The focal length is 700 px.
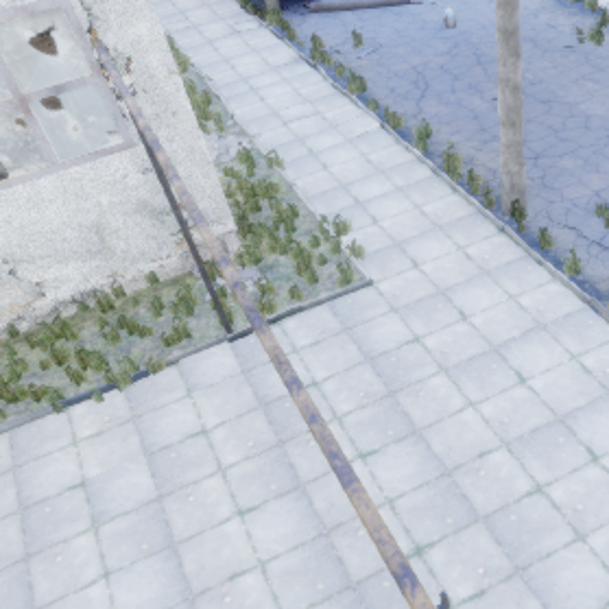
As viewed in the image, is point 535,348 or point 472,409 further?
point 535,348

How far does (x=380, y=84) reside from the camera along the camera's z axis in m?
21.7

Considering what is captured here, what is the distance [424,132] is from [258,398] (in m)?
9.28

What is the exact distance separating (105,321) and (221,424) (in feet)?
13.8

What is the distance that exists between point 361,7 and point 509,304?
17.4 meters

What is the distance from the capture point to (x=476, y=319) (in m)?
12.6

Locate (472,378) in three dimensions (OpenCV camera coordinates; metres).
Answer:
(2.84, 1.25, 11.45)

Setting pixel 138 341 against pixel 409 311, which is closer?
pixel 409 311

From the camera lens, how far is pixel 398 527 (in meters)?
9.50

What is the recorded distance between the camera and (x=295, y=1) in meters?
29.0

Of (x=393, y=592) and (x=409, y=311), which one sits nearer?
(x=393, y=592)

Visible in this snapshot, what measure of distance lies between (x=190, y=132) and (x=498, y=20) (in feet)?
19.6

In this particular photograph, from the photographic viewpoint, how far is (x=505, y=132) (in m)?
13.9

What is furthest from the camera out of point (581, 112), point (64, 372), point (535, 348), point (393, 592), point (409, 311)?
point (581, 112)

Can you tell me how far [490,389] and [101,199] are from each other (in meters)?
8.22

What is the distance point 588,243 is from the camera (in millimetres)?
13636

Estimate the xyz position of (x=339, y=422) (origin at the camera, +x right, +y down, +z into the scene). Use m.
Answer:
(0.60, 1.96, 11.43)

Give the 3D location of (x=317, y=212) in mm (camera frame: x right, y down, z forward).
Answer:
(440, -1951, 16802)

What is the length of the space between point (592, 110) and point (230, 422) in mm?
12468

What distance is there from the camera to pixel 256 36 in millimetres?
26825

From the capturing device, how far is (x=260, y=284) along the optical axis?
47.8 ft

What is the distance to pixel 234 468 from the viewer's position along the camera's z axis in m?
11.2

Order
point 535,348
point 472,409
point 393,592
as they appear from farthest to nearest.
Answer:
point 535,348
point 472,409
point 393,592
